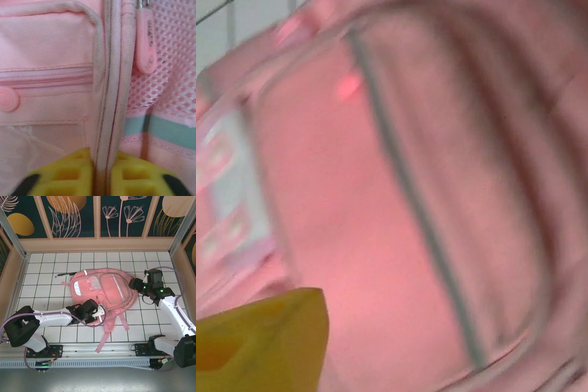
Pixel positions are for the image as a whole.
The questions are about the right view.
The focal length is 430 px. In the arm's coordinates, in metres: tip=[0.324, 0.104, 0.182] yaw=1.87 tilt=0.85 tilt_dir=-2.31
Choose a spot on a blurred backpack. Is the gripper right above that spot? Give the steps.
Blurred backpack: pixel (426, 168)
Spot straight below the gripper: (583, 279)
Error right in the image ≈ -0.076 m
Error up in the image ≈ 0.057 m
Image right, in the arm's axes = (cos(yaw), sin(yaw)) = (cos(1.87), sin(1.87)) = (-0.295, 0.956)
Image up, in the arm's axes = (-sin(yaw), cos(yaw)) = (-0.956, -0.295)
Move = error right · image right + error up · image up = -0.076 · (-0.295, 0.956) + 0.057 · (-0.956, -0.295) = (-0.032, -0.089) m
Target = tip + move = (0.324, 0.104) + (-0.032, -0.089) = (0.292, 0.015) m
Length of the move = √((-0.032)² + (-0.089)²) = 0.095 m
Lined up (within 0.02 m)? 0.095 ≥ 0.02, so no
